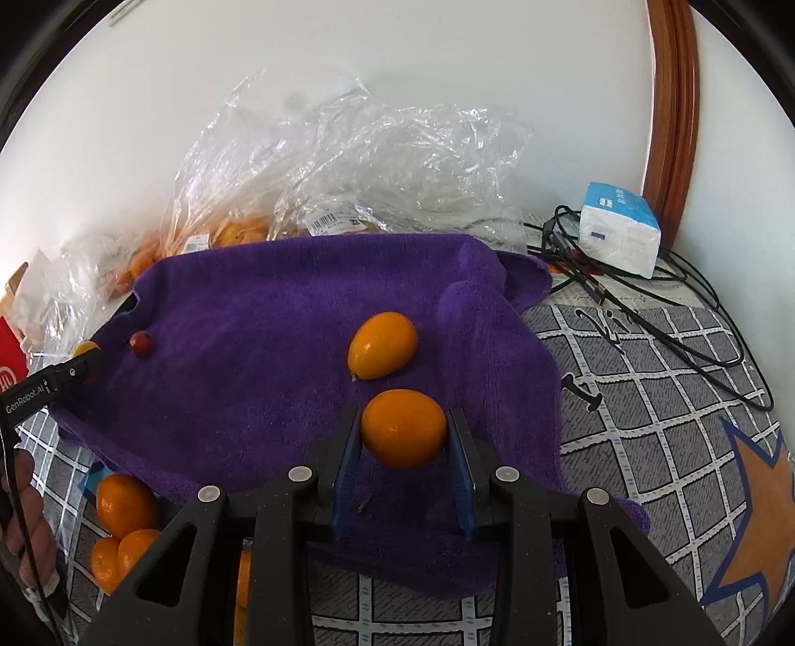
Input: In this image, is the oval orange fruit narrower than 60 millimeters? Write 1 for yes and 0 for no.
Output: 1
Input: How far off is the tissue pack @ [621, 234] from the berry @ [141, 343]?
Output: around 445 millimeters
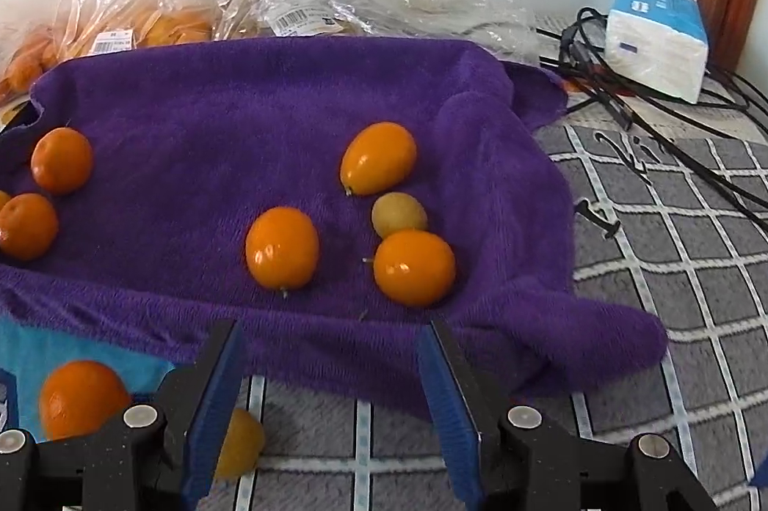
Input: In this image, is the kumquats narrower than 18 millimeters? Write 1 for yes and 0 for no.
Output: 0
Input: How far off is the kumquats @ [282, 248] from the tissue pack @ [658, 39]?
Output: around 318 millimeters
